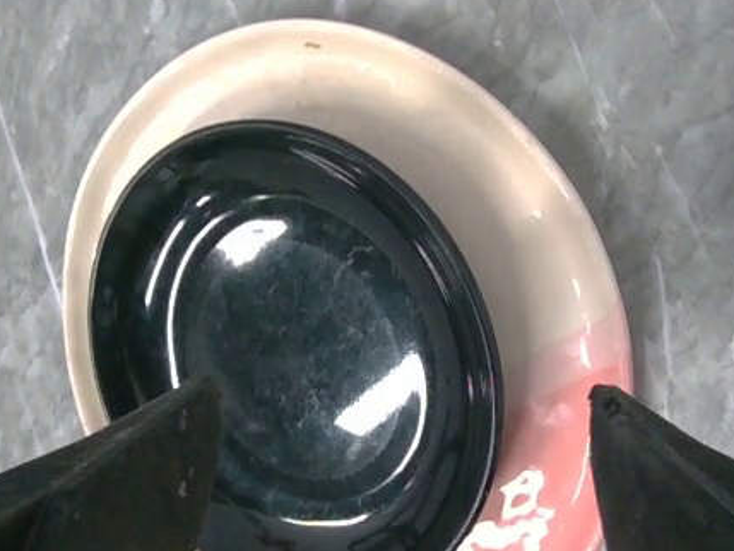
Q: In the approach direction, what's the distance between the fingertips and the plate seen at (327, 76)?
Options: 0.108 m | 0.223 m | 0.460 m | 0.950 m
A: 0.108 m
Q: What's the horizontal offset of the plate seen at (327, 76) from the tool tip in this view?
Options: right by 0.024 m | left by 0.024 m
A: left by 0.024 m
